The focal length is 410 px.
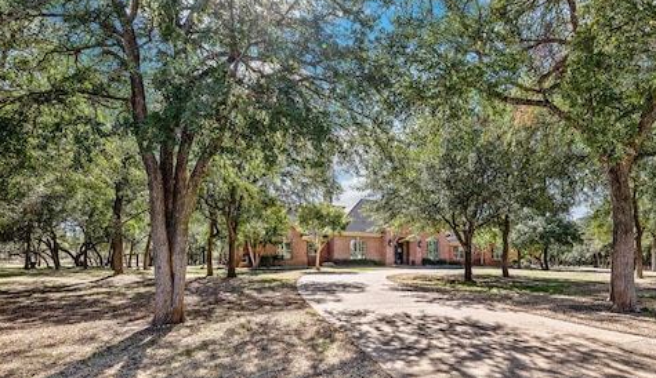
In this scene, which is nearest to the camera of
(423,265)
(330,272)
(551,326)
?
(551,326)

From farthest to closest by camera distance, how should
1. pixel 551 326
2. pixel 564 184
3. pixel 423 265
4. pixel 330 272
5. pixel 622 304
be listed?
pixel 423 265, pixel 330 272, pixel 564 184, pixel 622 304, pixel 551 326

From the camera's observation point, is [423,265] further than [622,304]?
Yes

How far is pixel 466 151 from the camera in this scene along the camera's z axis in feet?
45.0

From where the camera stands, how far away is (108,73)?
9.01 meters

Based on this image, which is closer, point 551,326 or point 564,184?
point 551,326

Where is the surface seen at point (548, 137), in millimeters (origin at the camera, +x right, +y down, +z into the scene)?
(6642, -1553, 11671)

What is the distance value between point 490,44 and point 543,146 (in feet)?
16.2

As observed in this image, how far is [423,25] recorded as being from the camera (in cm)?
853

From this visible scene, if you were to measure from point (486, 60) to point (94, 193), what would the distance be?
1943cm

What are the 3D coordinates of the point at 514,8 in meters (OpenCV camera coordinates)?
(4.39, -4.21, 9.35)

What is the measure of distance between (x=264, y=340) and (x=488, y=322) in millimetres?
4430

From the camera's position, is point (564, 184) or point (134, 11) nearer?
point (134, 11)

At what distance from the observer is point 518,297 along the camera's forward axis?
39.5ft

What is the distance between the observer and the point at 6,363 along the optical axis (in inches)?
235

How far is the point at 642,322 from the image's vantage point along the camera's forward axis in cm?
742

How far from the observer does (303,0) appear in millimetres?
8173

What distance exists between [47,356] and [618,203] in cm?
1168

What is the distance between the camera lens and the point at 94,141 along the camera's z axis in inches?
341

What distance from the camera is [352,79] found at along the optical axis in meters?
7.72

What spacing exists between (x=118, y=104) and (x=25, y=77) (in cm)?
169

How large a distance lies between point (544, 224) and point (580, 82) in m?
29.1

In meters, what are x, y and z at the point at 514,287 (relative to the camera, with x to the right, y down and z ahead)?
(7.44, 3.92, 15.33)
